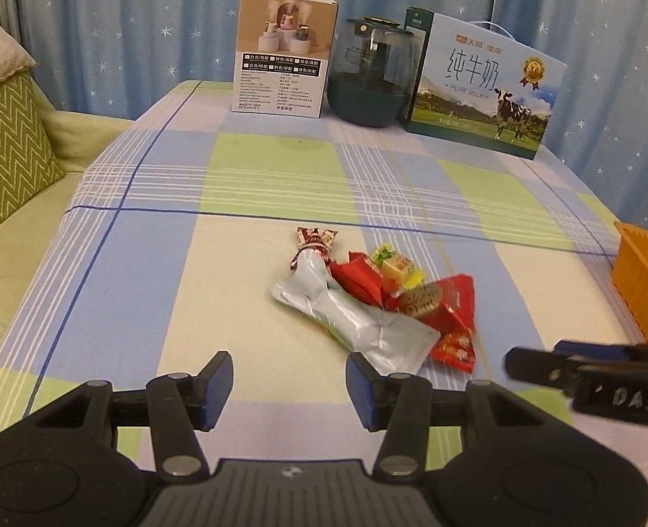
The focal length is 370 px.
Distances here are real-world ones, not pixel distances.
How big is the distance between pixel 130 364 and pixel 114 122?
37.06 inches

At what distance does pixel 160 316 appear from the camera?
0.230 metres

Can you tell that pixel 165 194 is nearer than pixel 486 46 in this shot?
Yes

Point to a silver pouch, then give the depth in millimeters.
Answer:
[353,320], 233 millimeters

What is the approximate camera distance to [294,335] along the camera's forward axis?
0.242 meters

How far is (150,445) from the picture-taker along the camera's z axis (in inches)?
6.50

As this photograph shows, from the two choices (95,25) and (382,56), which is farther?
(95,25)

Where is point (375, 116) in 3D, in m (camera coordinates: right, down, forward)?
(0.081, -0.221, 0.528)

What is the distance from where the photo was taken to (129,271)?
0.829 ft

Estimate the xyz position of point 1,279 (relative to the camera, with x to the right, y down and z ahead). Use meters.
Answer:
(-0.699, 0.031, 0.580)

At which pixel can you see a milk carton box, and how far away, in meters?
[482,87], 0.516 meters

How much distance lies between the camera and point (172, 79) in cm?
85.5

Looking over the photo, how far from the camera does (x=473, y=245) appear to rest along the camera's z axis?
357 millimetres

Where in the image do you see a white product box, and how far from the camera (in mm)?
(283, 52), 460 mm

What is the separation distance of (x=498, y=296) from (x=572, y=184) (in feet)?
1.478

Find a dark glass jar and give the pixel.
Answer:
(373, 75)

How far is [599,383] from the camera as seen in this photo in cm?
12.7

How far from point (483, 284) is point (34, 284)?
14.94 inches

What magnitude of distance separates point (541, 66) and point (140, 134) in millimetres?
636

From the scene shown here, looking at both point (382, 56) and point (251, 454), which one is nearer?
point (251, 454)

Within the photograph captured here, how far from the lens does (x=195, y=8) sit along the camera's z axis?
0.724 meters

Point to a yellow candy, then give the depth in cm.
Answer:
(400,266), 29.5 cm
